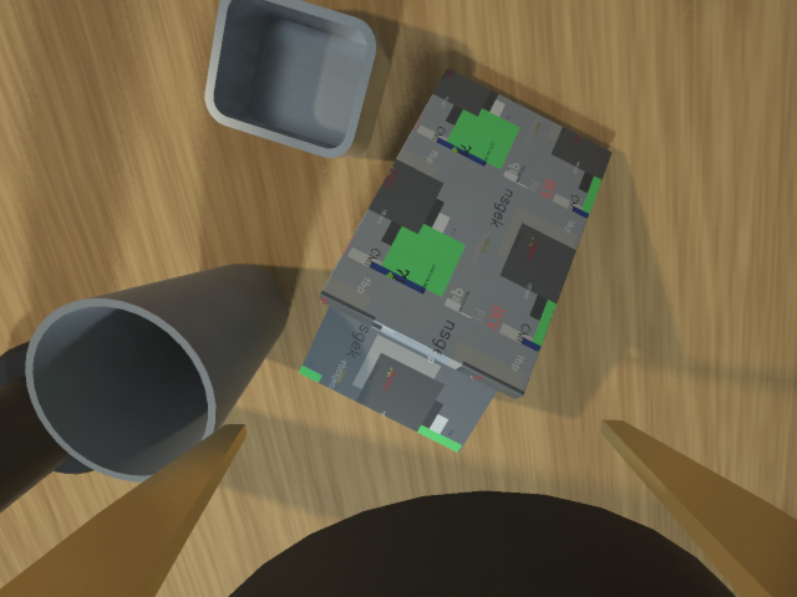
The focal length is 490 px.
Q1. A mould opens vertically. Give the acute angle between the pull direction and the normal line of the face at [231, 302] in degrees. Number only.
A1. 84

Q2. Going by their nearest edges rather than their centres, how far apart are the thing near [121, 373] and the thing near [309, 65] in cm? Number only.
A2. 7

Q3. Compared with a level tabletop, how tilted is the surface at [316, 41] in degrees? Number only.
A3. 0

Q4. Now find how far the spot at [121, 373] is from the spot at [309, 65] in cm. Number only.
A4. 17

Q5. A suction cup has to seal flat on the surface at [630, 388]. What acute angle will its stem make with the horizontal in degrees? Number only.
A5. 90

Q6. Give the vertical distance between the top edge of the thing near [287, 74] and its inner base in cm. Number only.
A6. 4

